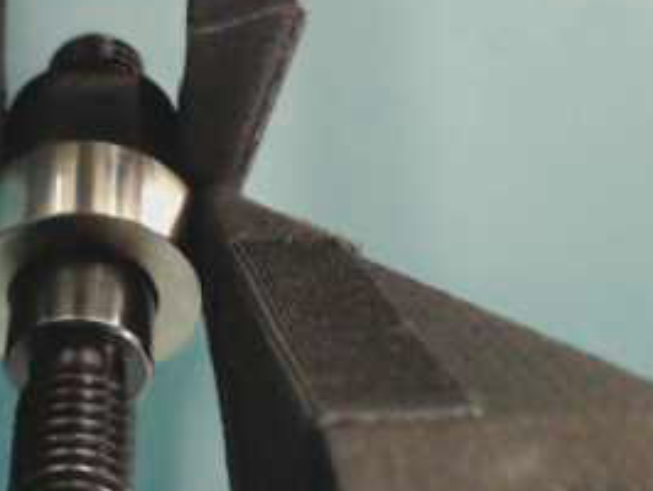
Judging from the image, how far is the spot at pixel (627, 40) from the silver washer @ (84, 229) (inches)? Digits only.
6.0
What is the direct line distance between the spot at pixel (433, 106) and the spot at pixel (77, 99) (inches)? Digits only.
5.2
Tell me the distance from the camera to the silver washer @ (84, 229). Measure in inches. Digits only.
5.8
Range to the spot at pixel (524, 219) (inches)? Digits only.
10.1
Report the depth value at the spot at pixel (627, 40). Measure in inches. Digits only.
10.8
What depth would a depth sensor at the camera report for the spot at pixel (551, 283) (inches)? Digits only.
9.9
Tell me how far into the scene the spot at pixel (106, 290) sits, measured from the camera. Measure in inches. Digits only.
5.7
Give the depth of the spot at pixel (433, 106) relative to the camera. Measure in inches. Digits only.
10.2
